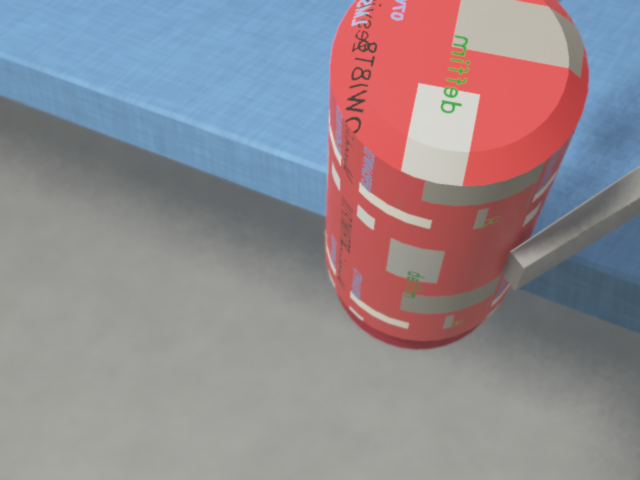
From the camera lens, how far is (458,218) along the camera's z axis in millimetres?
327

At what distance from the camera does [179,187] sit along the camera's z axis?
1.688 meters

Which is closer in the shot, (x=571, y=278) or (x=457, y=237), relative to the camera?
(x=457, y=237)

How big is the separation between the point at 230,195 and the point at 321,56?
1.016m

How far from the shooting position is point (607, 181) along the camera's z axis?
579 millimetres

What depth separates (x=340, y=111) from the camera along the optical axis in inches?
12.44

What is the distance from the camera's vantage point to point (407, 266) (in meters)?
0.363

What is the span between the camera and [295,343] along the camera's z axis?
1467mm

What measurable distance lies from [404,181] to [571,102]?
4.4 centimetres

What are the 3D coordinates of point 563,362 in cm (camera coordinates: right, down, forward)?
(26.7, 13.4, 143.1)

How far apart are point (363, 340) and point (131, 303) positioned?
27.8cm

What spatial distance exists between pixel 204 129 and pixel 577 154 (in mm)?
175

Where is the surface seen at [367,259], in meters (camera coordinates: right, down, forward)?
(0.014, 0.006, 0.374)

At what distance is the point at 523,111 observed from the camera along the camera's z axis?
1.014 feet

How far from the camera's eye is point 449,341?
43.8 cm

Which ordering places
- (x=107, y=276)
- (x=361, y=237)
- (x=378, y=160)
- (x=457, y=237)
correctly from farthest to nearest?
(x=107, y=276)
(x=361, y=237)
(x=457, y=237)
(x=378, y=160)

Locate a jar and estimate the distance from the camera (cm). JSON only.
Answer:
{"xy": [443, 155], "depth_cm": 30.6}

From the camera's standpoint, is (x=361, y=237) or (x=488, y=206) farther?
(x=361, y=237)
